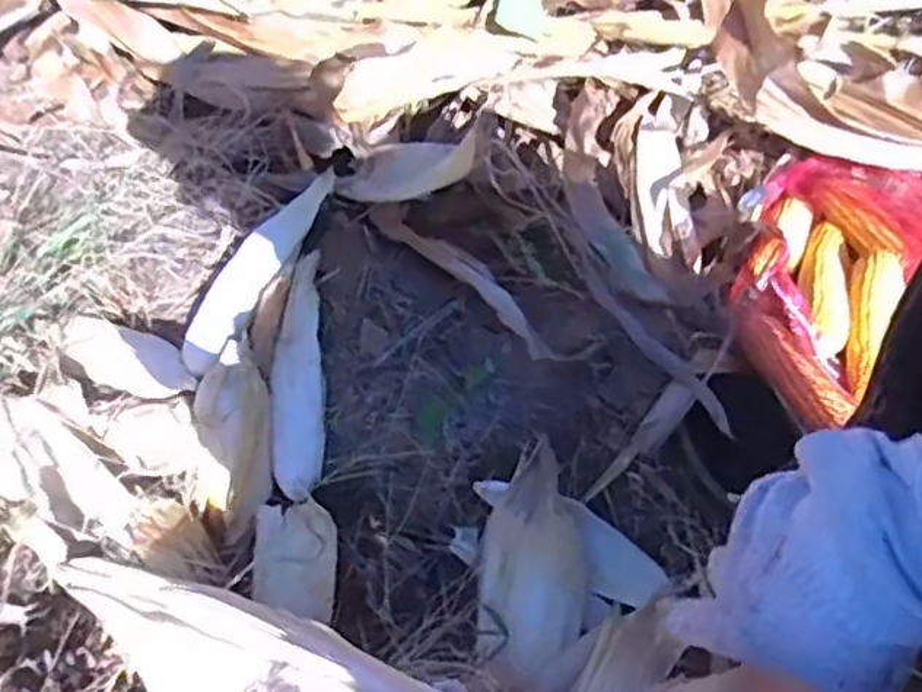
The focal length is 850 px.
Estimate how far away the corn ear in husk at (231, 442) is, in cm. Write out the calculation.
Opposite edges: (244, 339), (228, 543)
Real size ≈ 20.0 cm
Size in the image = √((244 − 228)² + (543 − 339)²) = 205 px
Distance = focal length × real size / size in the image = 850 × 20.0 / 205 = 82.9 cm
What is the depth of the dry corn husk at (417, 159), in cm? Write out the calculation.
Opposite edges: (335, 186), (476, 155)
Real size ≈ 17.0 cm
Size in the image = √((476 − 335)² + (186 − 155)²) = 144 px
Distance = focal length × real size / size in the image = 850 × 17.0 / 144 = 100.3 cm
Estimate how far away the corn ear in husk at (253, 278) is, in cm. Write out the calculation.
Opposite edges: (329, 167), (193, 375)
Real size ≈ 26.2 cm
Size in the image = √((329 − 193)² + (375 − 167)²) = 249 px
Distance = focal length × real size / size in the image = 850 × 26.2 / 249 = 89.4 cm
